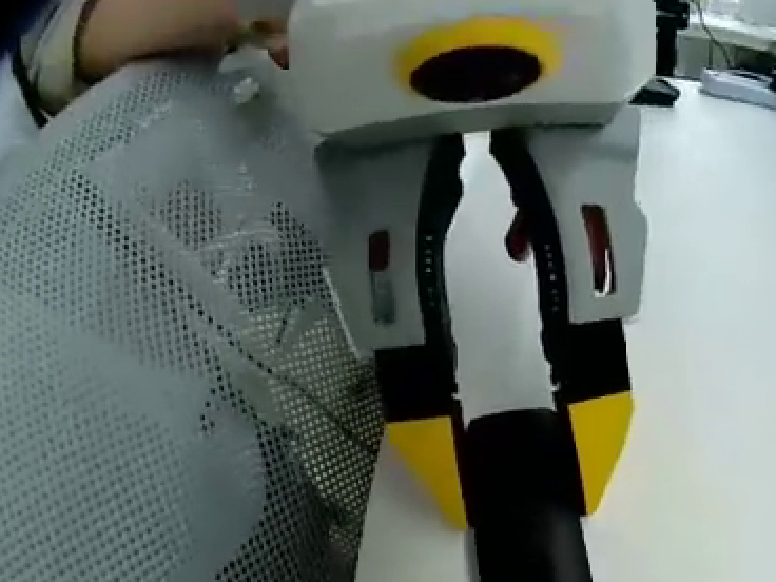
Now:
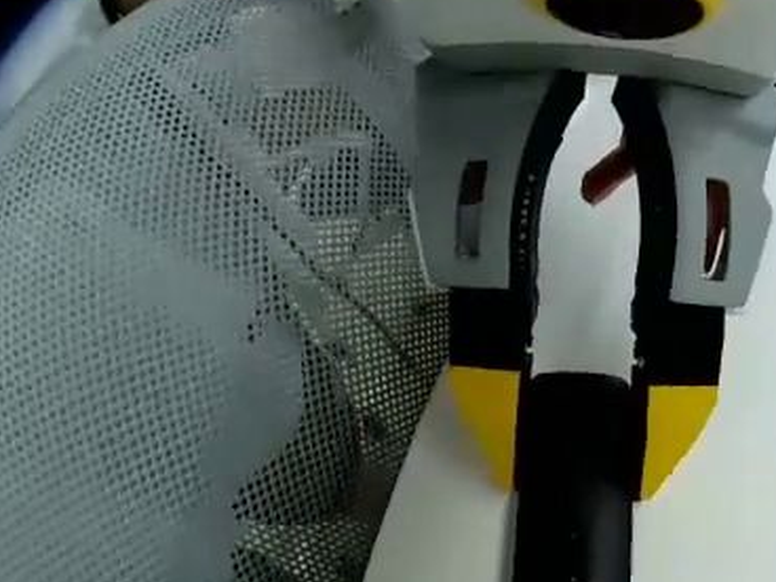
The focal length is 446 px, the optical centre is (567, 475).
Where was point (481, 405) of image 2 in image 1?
[422, 453]
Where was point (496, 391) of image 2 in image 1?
[433, 437]
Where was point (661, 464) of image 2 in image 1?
[597, 476]
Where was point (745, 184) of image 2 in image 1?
[618, 203]
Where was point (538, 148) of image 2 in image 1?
[430, 211]
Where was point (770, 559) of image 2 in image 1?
[723, 545]
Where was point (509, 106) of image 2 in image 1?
[399, 176]
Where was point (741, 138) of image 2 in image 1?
[605, 161]
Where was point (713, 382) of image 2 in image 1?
[626, 388]
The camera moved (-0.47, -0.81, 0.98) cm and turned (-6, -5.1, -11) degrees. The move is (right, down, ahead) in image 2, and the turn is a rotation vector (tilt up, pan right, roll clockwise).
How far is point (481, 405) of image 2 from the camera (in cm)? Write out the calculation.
Same point in image 1: (422, 453)
Lens distortion: small
Corrected for the turn = (422, 453) rotated by (6, 5.1, 11) degrees = (474, 384)
Disparity in y = 384 - 405 = -21 px
Pixels from centre = 384 - 475 = -91 px
Depth = (focal length · move down - pixels from centre · move ahead) / disparity = (446 · (-0.81) - (-91) · 0.98) / (-21) = (-361.26 - (-89.18)) / (-21) = -272.08 / (-21) = 13.0 cm
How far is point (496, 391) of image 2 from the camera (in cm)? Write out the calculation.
Same point in image 1: (433, 437)
Lens distortion: small
Corrected for the turn = (433, 437) rotated by (6, 5.1, 11) degrees = (487, 370)
Disparity in y = 370 - 391 = -21 px
Pixels from centre = 370 - 475 = -105 px
Depth = (focal length · move down - pixels from centre · move ahead) / disparity = (446 · (-0.81) - (-105) · 0.98) / (-21) = (-361.26 - (-102.9)) / (-21) = -258.36 / (-21) = 12.3 cm
